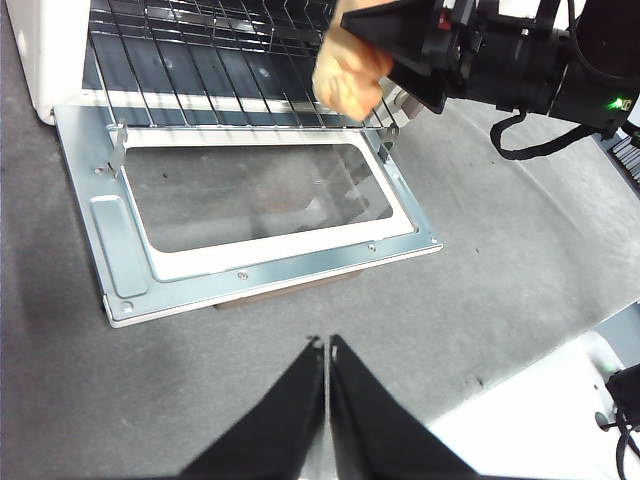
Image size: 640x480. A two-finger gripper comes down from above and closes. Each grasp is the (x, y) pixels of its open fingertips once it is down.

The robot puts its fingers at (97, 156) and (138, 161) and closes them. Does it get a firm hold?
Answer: Yes

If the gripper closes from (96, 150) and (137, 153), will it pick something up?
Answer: Yes

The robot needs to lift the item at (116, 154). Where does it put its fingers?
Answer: [[95, 153], [137, 153]]

